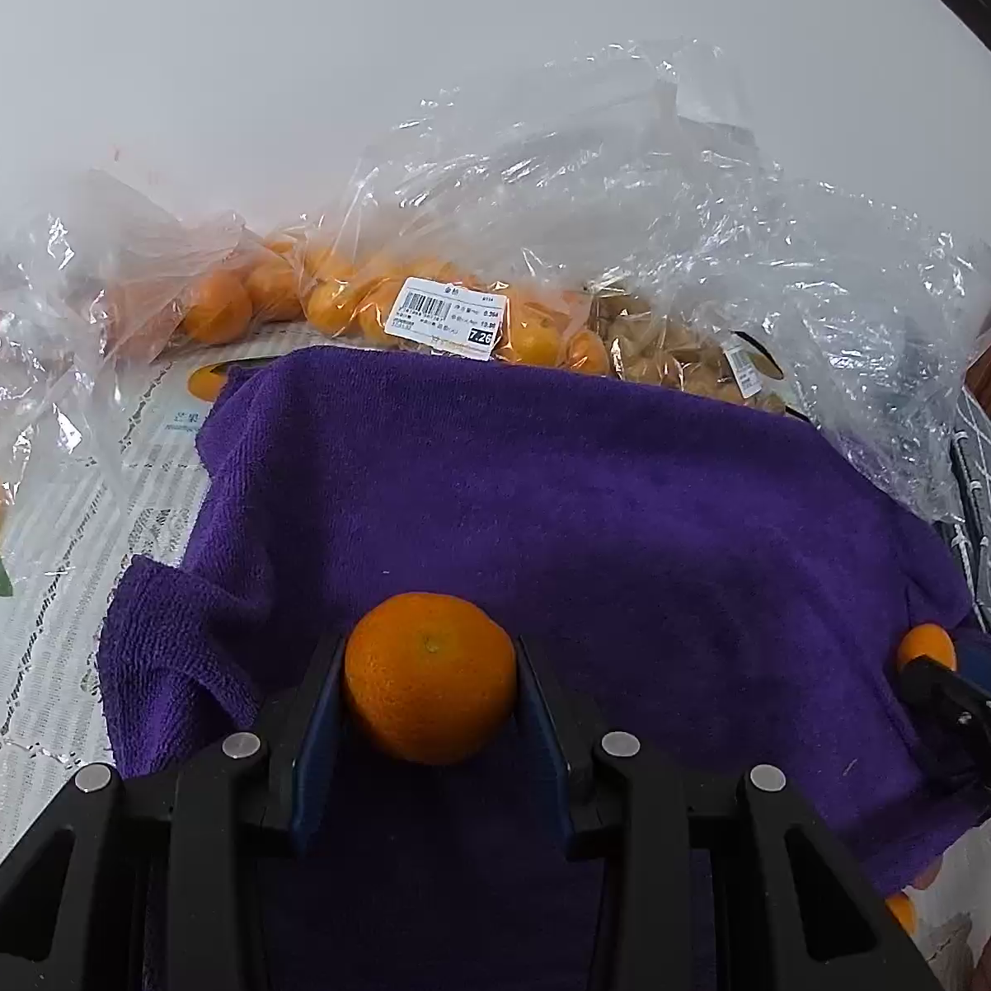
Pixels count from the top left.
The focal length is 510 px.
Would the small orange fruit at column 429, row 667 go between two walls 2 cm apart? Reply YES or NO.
NO
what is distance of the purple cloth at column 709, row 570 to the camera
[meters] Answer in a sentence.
The camera sees the purple cloth at column 709, row 570 at a depth of 0.176 m.
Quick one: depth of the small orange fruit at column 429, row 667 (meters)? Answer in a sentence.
From where the picture was taken, the small orange fruit at column 429, row 667 is about 0.099 m away.
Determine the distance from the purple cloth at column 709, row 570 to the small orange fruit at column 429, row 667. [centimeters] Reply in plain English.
Straight-line distance, the purple cloth at column 709, row 570 to the small orange fruit at column 429, row 667: 13.4 cm.
